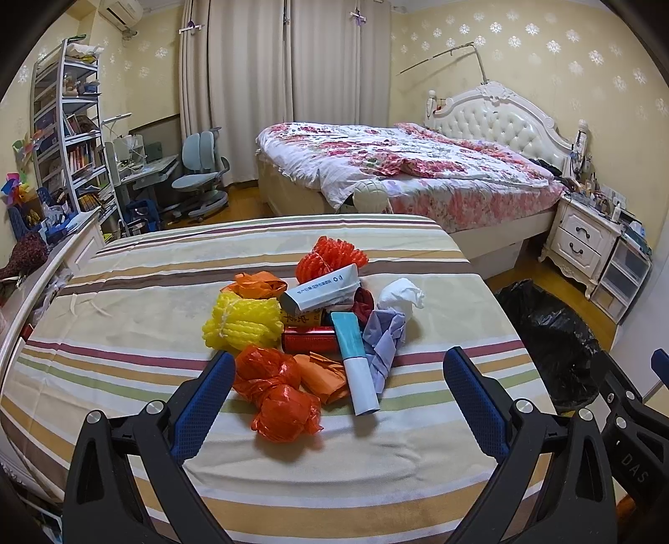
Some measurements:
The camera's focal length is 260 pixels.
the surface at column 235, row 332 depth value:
20 cm
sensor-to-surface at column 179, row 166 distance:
211 cm
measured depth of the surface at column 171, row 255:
37 cm
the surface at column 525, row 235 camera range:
125 cm
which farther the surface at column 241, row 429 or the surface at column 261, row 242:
the surface at column 261, row 242
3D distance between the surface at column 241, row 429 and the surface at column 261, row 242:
29 cm
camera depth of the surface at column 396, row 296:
22 cm
